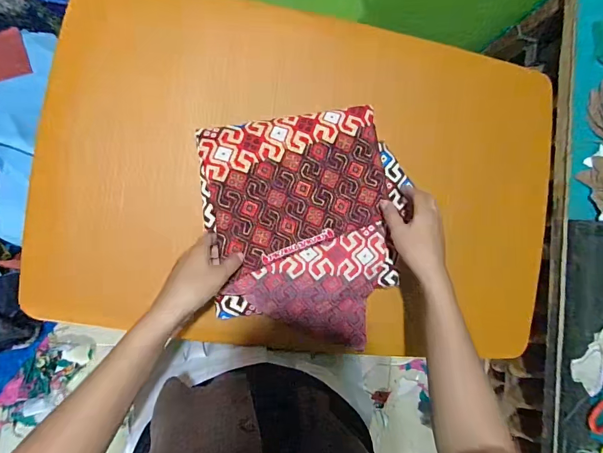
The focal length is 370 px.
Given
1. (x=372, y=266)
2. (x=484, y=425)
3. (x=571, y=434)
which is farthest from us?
(x=571, y=434)

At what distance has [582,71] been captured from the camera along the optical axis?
716mm

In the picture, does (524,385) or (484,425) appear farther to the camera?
(524,385)

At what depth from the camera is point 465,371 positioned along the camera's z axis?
40.0 cm

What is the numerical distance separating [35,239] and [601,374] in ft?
3.133

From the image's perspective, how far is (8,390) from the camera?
1068mm

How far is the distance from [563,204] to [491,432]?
54.6 cm

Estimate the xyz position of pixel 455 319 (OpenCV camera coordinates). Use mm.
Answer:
(173, 104, 417)

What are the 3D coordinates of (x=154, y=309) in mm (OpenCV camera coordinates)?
(-150, 85, 379)

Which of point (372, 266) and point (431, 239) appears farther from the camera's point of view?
point (372, 266)

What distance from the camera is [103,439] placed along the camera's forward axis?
33.9 cm

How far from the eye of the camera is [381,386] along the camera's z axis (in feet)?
4.082

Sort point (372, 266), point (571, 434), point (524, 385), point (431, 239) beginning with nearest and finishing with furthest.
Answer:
point (431, 239) < point (372, 266) < point (571, 434) < point (524, 385)

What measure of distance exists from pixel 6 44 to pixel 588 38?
103.5cm

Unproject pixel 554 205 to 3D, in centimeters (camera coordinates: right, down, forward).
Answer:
(51.4, -4.2, 75.7)

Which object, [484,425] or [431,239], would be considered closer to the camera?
[484,425]

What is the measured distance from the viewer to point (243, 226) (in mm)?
479

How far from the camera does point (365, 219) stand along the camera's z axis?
51.3 centimetres

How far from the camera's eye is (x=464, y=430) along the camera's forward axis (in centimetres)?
38.1

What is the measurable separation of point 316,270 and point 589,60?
68.7cm

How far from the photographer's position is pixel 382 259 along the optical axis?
51.0 cm

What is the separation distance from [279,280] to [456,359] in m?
0.225

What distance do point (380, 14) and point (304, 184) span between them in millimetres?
741
